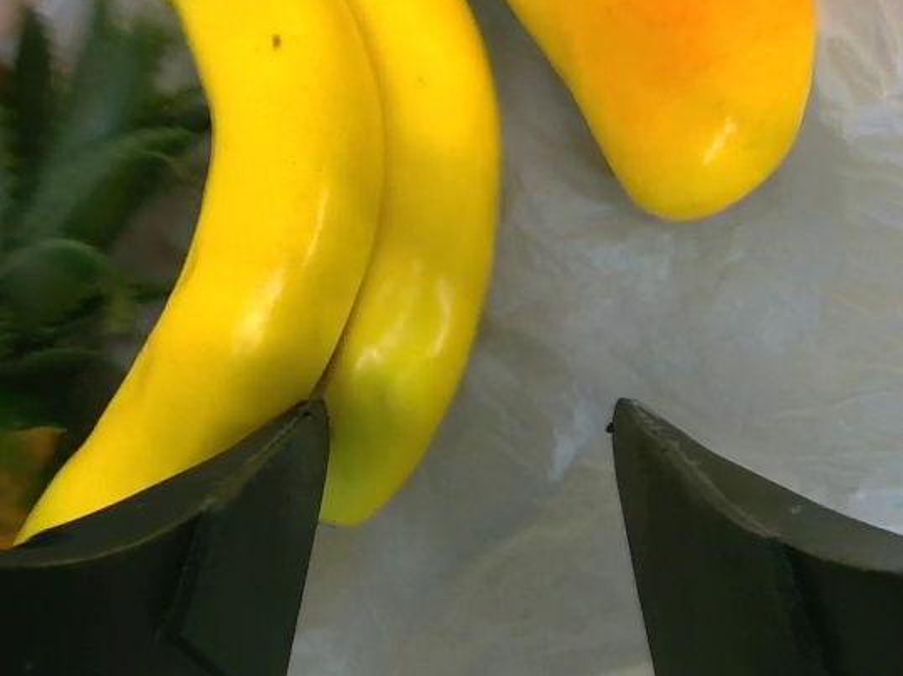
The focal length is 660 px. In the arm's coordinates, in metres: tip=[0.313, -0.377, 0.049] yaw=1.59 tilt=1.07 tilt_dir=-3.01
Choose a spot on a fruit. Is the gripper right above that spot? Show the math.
Fruit: at (239, 348)
Spot straight below the gripper: (489, 421)
Gap right in the picture ≈ -0.033 m
Gap up in the picture ≈ 0.010 m
Picture right, in the arm's axes = (cos(yaw), sin(yaw)) = (cos(1.59), sin(1.59)) = (-0.019, 1.000)
Picture up, in the arm's axes = (-sin(yaw), cos(yaw)) = (-1.000, -0.019)
Move = gap right * picture right + gap up * picture up = -0.033 * (-0.019, 1.000) + 0.010 * (-1.000, -0.019) = (-0.009, -0.033) m
Goal = tip + move = (0.313, -0.377) + (-0.009, -0.033) = (0.304, -0.410) m
Length of the move = sqrt((-0.009)^2 + (-0.033)^2) = 0.034 m
Lined up (within 0.02 m)? 0.034 >= 0.02, so no
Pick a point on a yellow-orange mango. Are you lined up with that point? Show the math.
Yellow-orange mango: at (675, 32)
Spot straight below the gripper: (489, 421)
Gap right in the picture ≈ 0.049 m
Gap up in the picture ≈ 0.079 m
Picture right, in the arm's axes = (cos(yaw), sin(yaw)) = (cos(1.59), sin(1.59)) = (-0.019, 1.000)
Picture up, in the arm's axes = (-sin(yaw), cos(yaw)) = (-1.000, -0.019)
Move = gap right * picture right + gap up * picture up = 0.049 * (-0.019, 1.000) + 0.079 * (-1.000, -0.019) = (-0.080, 0.047) m
Goal = tip + move = (0.313, -0.377) + (-0.080, 0.047) = (0.233, -0.330) m
Length of the move = sqrt((-0.080)^2 + 0.047^2) = 0.093 m
Lined up (within 0.02 m)? 0.093 >= 0.02, so no
